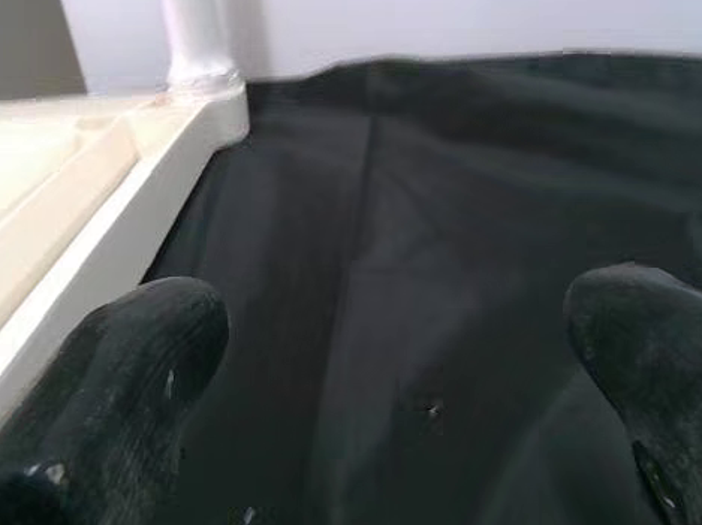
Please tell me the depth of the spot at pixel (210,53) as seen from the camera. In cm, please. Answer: Roughly 46.0 centimetres
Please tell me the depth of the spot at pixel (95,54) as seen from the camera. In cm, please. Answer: Roughly 52.5 centimetres
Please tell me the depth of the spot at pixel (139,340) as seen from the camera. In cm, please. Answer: Roughly 7.7 centimetres
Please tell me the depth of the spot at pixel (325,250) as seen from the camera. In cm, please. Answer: Roughly 32.6 centimetres
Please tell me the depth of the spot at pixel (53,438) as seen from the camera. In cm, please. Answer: Roughly 6.2 centimetres
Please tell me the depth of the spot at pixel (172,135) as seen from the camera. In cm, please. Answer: Roughly 39.6 centimetres
